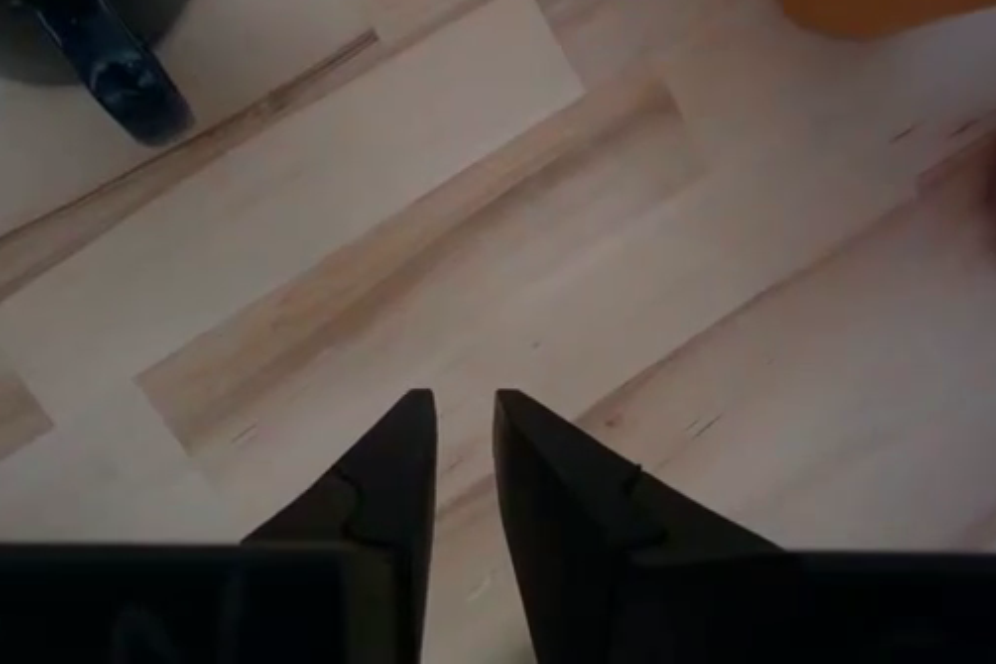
In 3D, how far are the fingertips from the handle at (118, 68), in inches? Just the number. -> 4.3
What about the black mug at (52, 16), within 2.1 inches of the jaw tips? (yes/no) -> no
